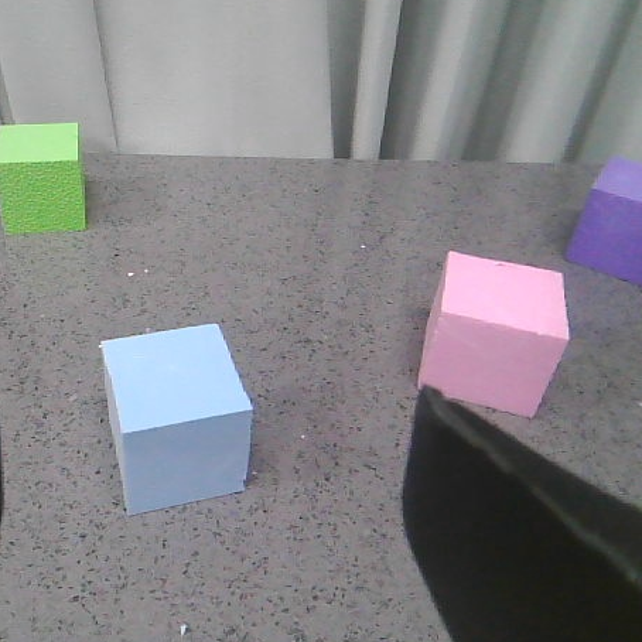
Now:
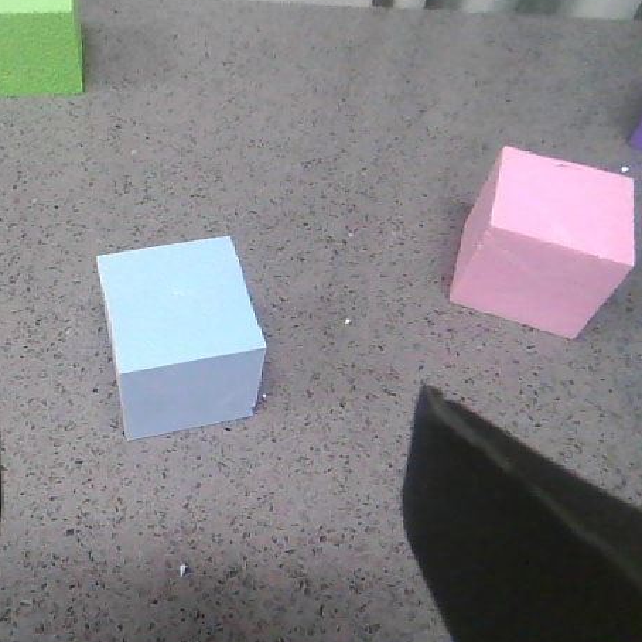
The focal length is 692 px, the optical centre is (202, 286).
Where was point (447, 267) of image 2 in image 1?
[414, 360]
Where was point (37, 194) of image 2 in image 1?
[45, 310]
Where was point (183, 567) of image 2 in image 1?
[183, 627]
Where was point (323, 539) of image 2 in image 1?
[315, 598]
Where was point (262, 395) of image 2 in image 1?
[252, 472]
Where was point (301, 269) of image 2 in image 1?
[283, 365]
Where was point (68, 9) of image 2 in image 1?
[75, 158]
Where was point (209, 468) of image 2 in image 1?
[206, 538]
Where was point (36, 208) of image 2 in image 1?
[43, 322]
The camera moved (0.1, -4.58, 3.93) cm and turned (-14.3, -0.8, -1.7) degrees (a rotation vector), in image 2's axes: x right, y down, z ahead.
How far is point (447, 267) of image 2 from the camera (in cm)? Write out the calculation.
Match in image 1: (414, 360)
Lens distortion: small
Corrected for the turn = (414, 360) rotated by (14.3, 0.8, 1.7) degrees = (426, 193)
Parallax in y = 193 - 267 = -74 px
Pixels from centre = 193 - 286 = -93 px
Depth = (focal length × move down - pixels from centre × move ahead) / parallax = (692 × (-4.58) - (-93) × 3.93) / (-74) = (-3169.36 - (-365.49)) / (-74) = -2803.87 / (-74) = 37.9 cm
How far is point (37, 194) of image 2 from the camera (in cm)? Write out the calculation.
Match in image 1: (45, 310)
Lens distortion: small
Corrected for the turn = (45, 310) rotated by (14.3, 0.8, 1.7) degrees = (54, 130)
Parallax in y = 130 - 194 = -64 px
Pixels from centre = 130 - 286 = -156 px
Depth = (focal length × move down - pixels from centre × move ahead) / parallax = (692 × (-4.58) - (-156) × 3.93) / (-64) = (-3169.36 - (-613.08)) / (-64) = -2556.28 / (-64) = 39.9 cm
